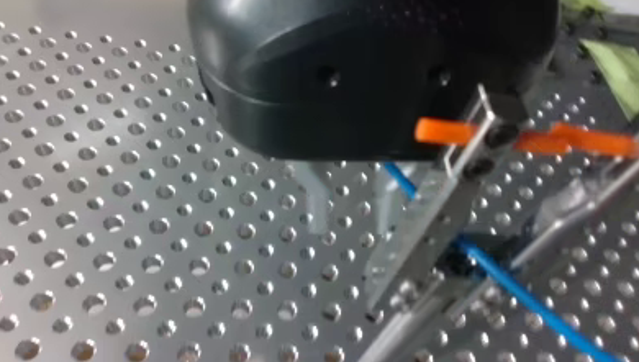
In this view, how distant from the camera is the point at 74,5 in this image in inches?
12.48

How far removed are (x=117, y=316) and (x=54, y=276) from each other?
0.108 feet

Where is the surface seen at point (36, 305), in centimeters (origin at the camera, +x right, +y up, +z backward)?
(-11.5, -5.1, -20.1)

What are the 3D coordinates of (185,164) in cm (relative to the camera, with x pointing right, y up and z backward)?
(-6.9, 0.8, -25.7)

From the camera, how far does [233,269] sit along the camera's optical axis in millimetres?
226

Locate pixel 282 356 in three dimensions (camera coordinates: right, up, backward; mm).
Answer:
(-16, -74, -207)

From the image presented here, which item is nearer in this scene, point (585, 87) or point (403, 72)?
point (403, 72)

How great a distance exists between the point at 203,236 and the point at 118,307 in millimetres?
48

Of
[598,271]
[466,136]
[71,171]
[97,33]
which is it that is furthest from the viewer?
[97,33]

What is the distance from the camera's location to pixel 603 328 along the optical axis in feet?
0.80

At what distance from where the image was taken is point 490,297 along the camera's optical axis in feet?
0.35

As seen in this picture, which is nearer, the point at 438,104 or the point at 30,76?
the point at 438,104

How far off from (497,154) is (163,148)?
0.22 meters

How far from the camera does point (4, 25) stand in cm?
29.5

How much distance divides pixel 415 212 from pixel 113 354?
6.18 inches

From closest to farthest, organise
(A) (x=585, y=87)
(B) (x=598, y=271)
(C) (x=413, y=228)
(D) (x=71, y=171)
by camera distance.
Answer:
(C) (x=413, y=228)
(D) (x=71, y=171)
(B) (x=598, y=271)
(A) (x=585, y=87)

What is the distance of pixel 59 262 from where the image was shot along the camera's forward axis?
21.9 cm

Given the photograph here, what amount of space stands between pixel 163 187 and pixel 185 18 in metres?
0.14

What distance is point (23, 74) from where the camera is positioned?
274 millimetres

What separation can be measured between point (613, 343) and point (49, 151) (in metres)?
0.29

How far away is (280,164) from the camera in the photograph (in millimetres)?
269

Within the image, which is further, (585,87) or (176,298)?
(585,87)

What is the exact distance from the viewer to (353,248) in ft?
0.81
